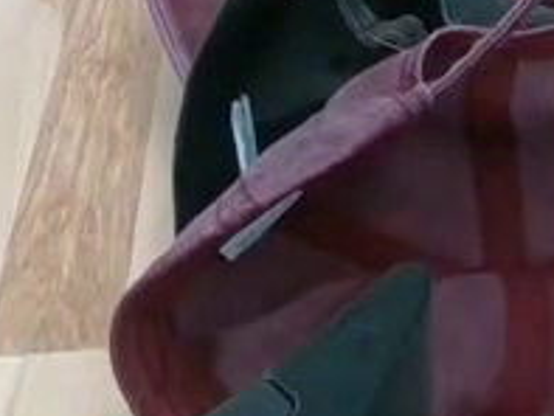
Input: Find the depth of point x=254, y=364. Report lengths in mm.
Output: Estimated at 276 millimetres.
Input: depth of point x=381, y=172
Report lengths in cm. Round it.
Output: I'd estimate 29 centimetres.
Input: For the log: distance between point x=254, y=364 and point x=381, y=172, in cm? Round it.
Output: Just about 7 centimetres.
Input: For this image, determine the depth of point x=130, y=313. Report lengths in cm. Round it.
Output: Somewhere near 25 centimetres.
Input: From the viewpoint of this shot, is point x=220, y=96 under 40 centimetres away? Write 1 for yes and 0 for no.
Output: 1
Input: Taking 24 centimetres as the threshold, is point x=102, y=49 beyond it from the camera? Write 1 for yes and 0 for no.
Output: 1
